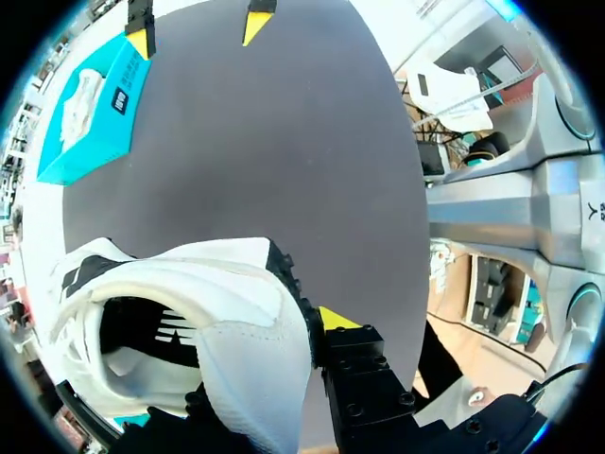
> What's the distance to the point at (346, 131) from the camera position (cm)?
35.4 centimeters
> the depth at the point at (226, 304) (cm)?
6.2 centimeters
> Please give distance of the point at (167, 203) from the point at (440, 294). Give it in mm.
1853 millimeters
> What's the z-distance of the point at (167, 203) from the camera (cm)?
30.9 centimeters
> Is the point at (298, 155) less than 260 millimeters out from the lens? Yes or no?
No
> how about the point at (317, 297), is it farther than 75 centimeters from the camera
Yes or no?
No
